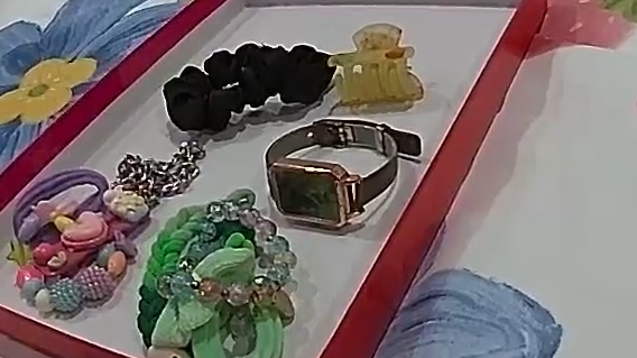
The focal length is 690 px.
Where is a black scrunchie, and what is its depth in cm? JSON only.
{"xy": [236, 81], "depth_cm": 36.0}
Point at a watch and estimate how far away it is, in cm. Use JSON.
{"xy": [316, 192], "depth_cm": 25.8}
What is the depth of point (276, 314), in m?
0.226
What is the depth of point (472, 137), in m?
0.268
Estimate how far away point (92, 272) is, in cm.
26.0
